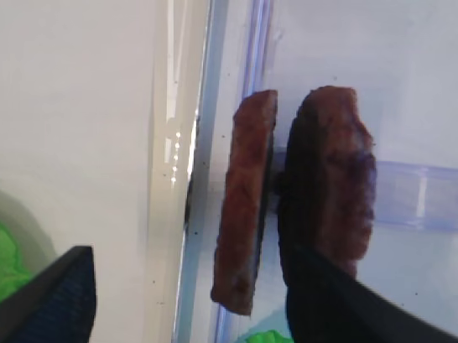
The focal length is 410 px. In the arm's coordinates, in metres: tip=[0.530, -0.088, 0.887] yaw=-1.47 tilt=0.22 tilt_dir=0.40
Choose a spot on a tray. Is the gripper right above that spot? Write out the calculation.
Tray: pixel (173, 168)
Going straight down, the gripper lands at: (202, 203)
Error right in the image ≈ -0.016 m
Error up in the image ≈ 0.020 m
Image right, in the arm's axes = (cos(yaw), sin(yaw)) = (cos(-1.47), sin(-1.47)) = (0.101, -0.995)
Image up, in the arm's axes = (-sin(yaw), cos(yaw)) = (0.995, 0.101)
Move = error right × image right + error up × image up = -0.016 × (0.101, -0.995) + 0.020 × (0.995, 0.101) = (0.018, 0.018) m
Goal = tip + move = (0.530, -0.088) + (0.018, 0.018) = (0.548, -0.070) m
Distance to move = √(0.018² + 0.018²) = 0.025 m
Lined up (within 0.02 m)? 0.025 ≥ 0.02, so no
